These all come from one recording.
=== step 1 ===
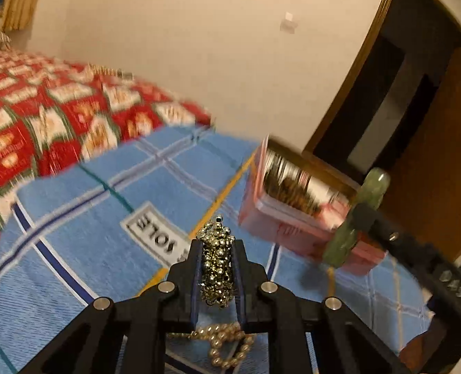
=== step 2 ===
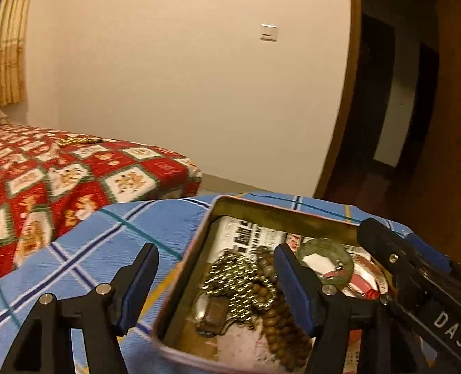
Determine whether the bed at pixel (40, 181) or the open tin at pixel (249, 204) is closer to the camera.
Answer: The open tin.
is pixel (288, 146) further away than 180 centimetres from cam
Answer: No.
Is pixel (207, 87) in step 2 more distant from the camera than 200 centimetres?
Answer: No.
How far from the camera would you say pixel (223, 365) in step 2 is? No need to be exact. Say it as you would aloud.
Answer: Eight centimetres.
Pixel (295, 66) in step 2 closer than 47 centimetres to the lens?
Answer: No.
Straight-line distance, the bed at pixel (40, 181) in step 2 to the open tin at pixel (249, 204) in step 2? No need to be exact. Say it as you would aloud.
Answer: Thirty-four centimetres.
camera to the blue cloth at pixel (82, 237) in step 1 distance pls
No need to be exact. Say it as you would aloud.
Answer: Twelve centimetres.
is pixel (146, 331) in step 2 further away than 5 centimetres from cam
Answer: Yes.
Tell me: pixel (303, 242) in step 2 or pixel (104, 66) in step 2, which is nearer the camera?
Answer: Pixel (303, 242) in step 2.
